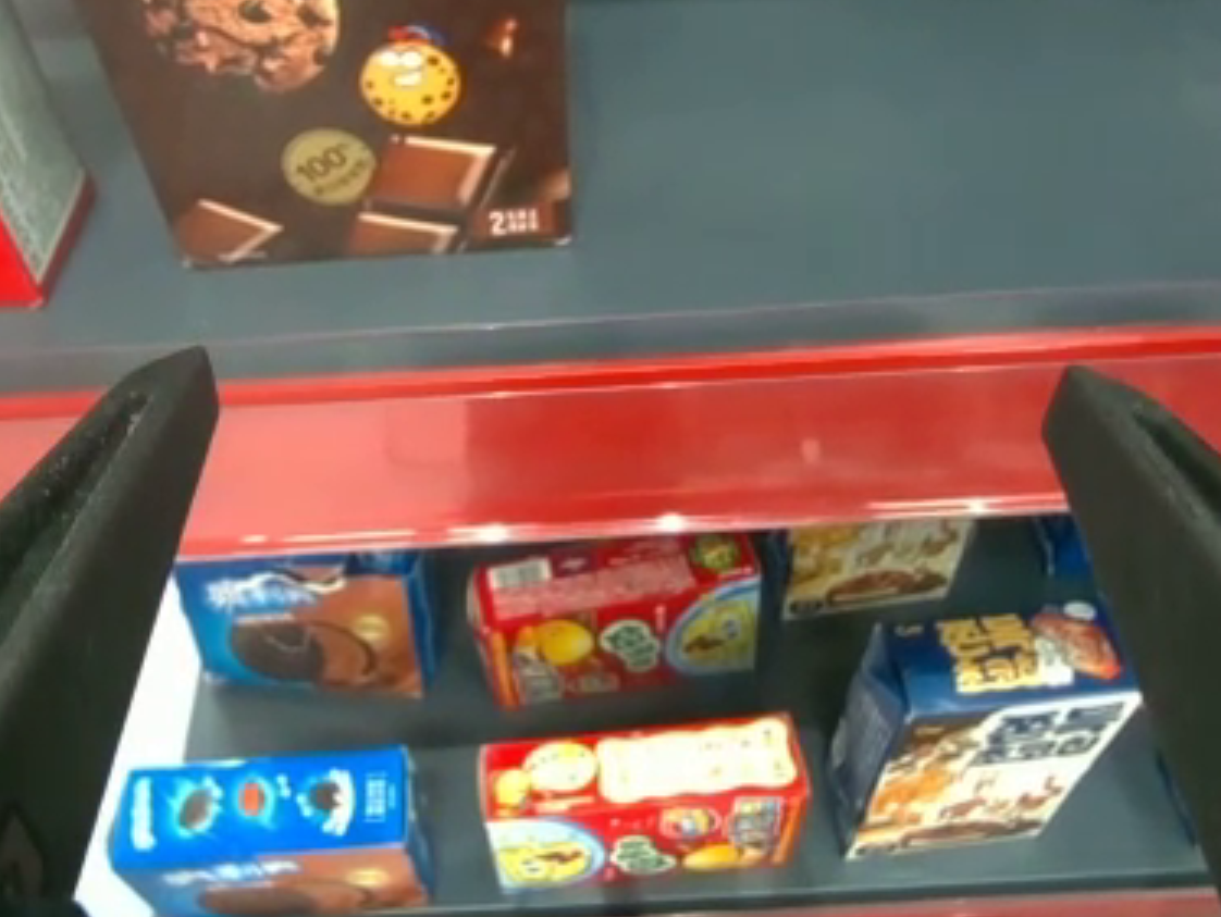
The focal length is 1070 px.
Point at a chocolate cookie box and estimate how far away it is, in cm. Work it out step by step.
Location: (259, 840)
Opposite edges: (111, 854), (423, 826)
Size in the image = sqrt((423 - 111)^2 + (854 - 826)^2) = 313 px
True size: about 13.1 cm
Depth = focal length * true size / size in the image = 1070 * 13.1 / 313 = 44.8 cm
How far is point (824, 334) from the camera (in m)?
0.223
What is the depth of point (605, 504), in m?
0.219
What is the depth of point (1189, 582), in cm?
9.9
